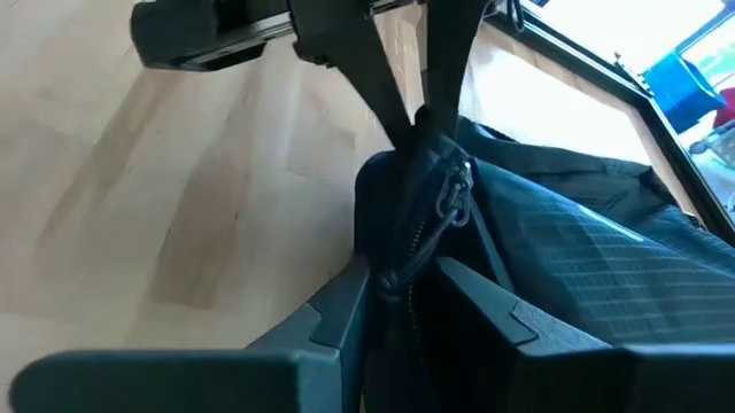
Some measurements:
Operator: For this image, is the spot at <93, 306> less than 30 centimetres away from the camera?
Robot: Yes.
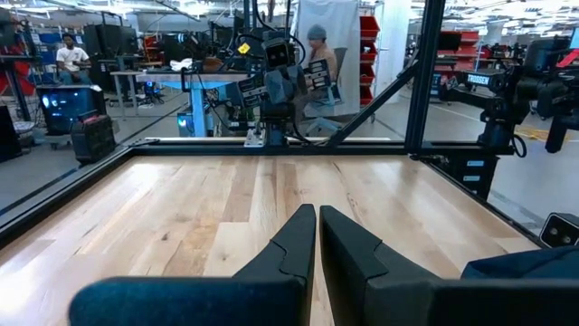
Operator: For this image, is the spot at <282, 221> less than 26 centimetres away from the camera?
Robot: No.
